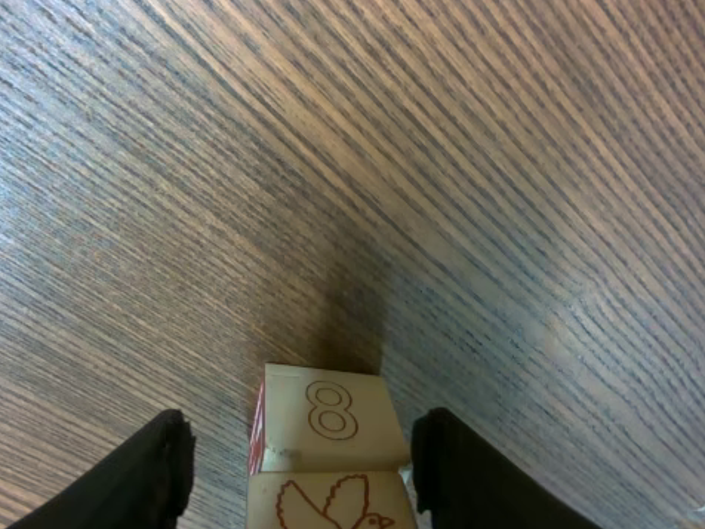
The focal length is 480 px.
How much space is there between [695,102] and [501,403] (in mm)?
85

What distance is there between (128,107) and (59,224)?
0.030m

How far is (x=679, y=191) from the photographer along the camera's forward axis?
117mm

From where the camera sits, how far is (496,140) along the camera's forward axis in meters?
0.105

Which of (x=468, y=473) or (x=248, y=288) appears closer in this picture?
(x=468, y=473)

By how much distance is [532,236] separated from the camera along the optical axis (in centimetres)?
11.6

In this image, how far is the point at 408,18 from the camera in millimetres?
92

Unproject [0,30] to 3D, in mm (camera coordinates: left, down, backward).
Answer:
(64, -43, -81)

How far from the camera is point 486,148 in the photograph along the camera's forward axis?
0.346 feet

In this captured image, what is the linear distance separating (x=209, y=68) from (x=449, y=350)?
3.43 inches

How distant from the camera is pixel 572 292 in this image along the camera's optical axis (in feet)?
0.410

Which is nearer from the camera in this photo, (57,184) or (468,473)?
(468,473)

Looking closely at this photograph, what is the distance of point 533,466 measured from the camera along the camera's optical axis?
14.9 cm

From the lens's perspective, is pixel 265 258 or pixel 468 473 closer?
pixel 468 473

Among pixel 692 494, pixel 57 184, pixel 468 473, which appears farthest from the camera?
pixel 692 494

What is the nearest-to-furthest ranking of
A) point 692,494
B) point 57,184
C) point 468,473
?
point 468,473 < point 57,184 < point 692,494

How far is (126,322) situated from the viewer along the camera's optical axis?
0.109 meters

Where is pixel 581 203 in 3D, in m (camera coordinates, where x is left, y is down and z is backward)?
(-0.052, -0.014, -0.115)

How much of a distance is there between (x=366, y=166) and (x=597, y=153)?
0.052 meters

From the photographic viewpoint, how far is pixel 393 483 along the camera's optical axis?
0.093 m

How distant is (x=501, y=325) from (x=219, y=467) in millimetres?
86

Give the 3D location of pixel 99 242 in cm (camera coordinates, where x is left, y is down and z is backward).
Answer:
(5.5, -0.5, -10.0)
